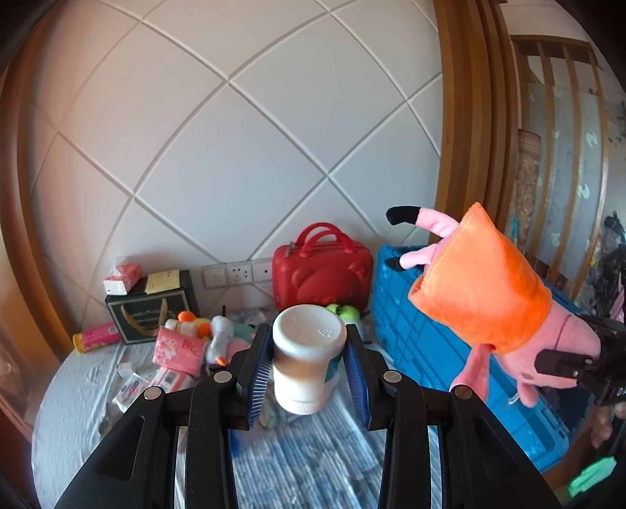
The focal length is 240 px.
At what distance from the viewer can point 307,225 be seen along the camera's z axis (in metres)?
0.78

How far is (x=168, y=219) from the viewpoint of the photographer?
0.62 metres

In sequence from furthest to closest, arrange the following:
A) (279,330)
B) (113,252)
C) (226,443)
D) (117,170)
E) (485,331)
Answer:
(113,252), (117,170), (485,331), (279,330), (226,443)

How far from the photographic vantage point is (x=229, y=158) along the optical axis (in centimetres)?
60.8

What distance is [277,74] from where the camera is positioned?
0.53 metres

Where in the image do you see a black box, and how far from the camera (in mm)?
(153, 309), 591 mm

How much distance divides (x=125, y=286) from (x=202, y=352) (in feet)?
1.04

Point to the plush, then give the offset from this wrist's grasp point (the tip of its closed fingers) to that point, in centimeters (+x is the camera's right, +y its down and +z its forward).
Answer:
(489, 297), offset (12.1, -1.5, -0.2)

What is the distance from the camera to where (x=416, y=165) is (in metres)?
0.80

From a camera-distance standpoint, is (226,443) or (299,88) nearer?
(226,443)

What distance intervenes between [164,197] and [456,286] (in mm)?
722

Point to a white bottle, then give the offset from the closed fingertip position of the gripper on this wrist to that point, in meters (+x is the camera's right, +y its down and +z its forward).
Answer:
(307,356), offset (0.000, 0.003, -0.034)

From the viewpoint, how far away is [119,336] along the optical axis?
595mm

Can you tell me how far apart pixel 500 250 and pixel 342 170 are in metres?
0.67

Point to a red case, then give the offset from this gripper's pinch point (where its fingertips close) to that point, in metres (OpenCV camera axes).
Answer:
[323,270], offset (0.040, -0.028, 0.540)

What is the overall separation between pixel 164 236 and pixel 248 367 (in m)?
0.71

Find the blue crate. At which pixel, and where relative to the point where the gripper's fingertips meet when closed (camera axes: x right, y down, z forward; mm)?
(407, 333), offset (204, 101, 329)

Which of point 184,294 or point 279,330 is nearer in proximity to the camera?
point 279,330

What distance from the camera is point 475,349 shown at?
13.8cm

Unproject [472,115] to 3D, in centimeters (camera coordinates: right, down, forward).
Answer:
(62.6, -58.3, 62.5)

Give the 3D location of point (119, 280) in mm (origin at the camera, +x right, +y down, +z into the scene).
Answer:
(-530, 35, 521)

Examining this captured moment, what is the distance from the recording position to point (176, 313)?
0.63 meters
